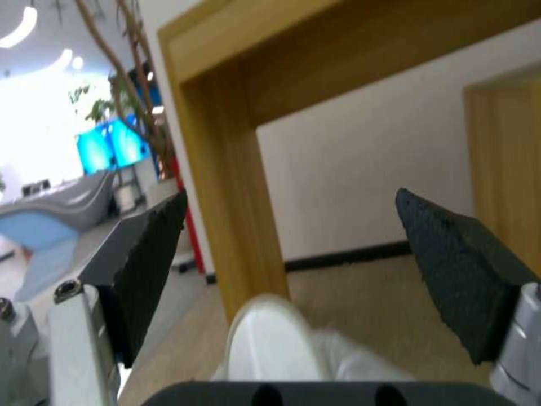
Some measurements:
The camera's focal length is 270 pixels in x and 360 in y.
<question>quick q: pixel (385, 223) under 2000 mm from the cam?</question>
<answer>yes</answer>
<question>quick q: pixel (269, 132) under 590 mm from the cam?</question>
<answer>no</answer>
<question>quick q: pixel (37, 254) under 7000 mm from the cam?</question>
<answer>yes</answer>
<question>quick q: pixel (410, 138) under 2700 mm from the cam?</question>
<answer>yes</answer>
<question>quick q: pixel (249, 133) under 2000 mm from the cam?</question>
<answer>yes</answer>
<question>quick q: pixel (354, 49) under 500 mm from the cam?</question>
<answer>no</answer>
